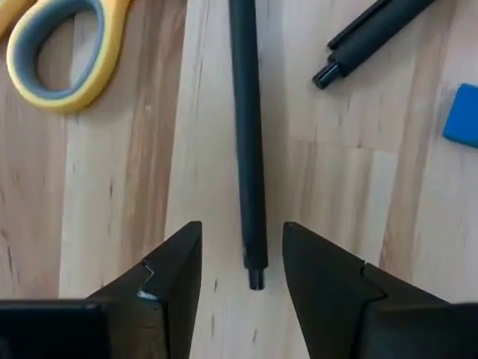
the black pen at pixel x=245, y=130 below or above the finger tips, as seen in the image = above
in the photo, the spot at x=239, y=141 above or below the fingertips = above
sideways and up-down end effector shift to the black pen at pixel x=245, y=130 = left: 0 millimetres, up: 32 millimetres
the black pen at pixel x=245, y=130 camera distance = 121 millimetres
